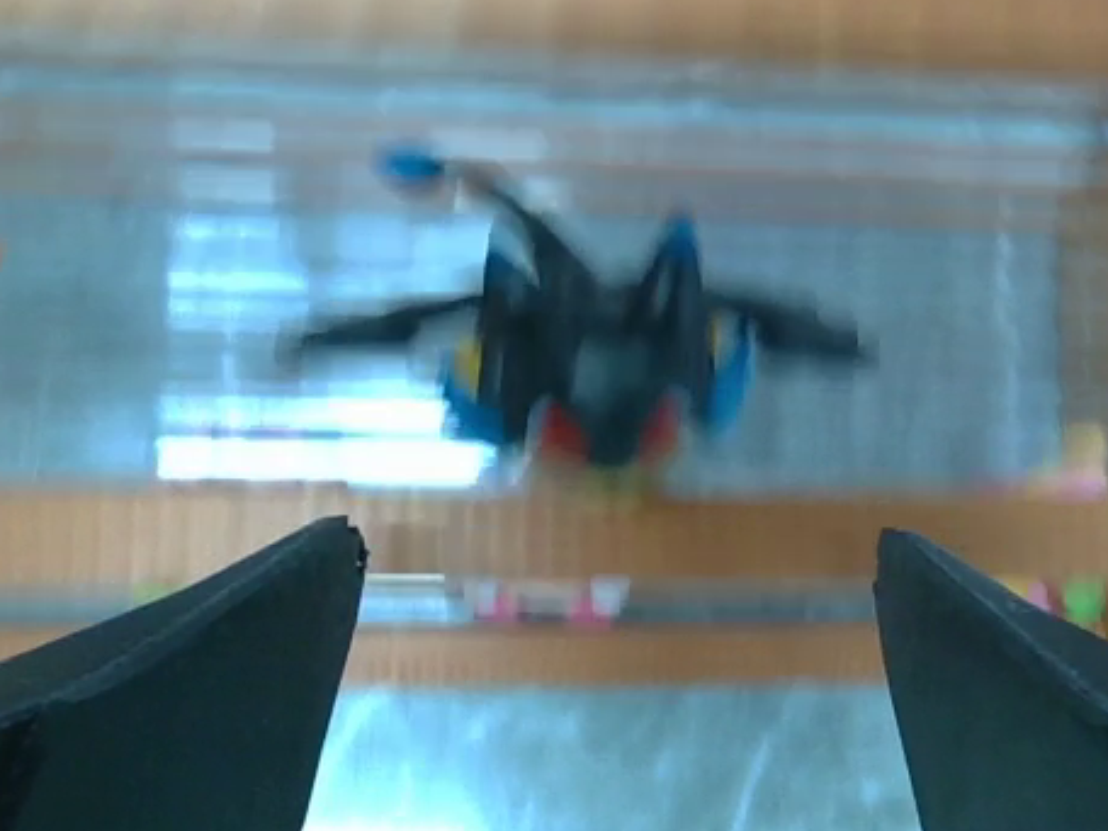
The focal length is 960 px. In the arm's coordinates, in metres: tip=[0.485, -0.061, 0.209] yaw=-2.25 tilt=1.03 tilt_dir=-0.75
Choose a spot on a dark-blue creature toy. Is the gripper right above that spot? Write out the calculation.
Dark-blue creature toy: pixel (586, 372)
Where the gripper would land: (604, 550)
Gap right in the image ≈ -0.006 m
Gap up in the image ≈ 0.023 m
Image right, in the arm's axes = (cos(yaw), sin(yaw)) = (cos(-2.25), sin(-2.25)) = (-0.628, -0.778)
Image up, in the arm's axes = (-sin(yaw), cos(yaw)) = (0.778, -0.628)
Move = gap right × image right + gap up × image up = -0.006 × (-0.628, -0.778) + 0.023 × (0.778, -0.628) = (0.022, -0.010) m
Target = tip + move = (0.485, -0.061) + (0.022, -0.010) = (0.507, -0.071) m
Length of the move = √(0.022² + (-0.010)²) = 0.024 m
Lined up (within 0.02 m)? 0.024 ≥ 0.02, so no
